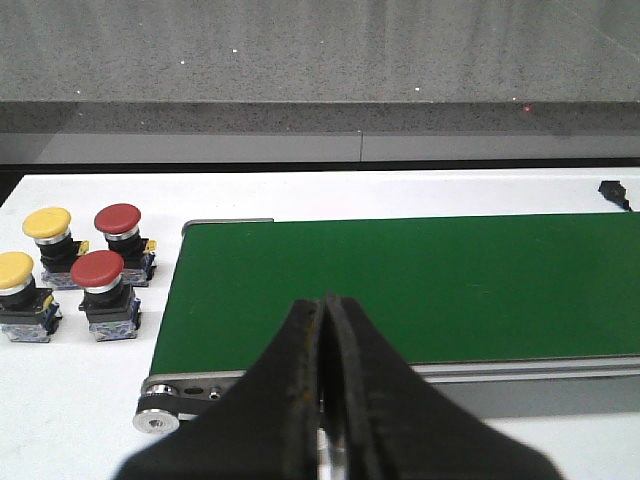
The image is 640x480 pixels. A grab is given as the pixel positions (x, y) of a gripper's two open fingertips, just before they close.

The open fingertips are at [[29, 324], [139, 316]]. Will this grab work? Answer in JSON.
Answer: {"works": false, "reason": "slips"}

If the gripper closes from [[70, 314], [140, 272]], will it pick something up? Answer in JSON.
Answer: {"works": true}

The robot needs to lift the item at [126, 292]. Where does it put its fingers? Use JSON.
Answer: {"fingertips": [[67, 306], [143, 277]]}

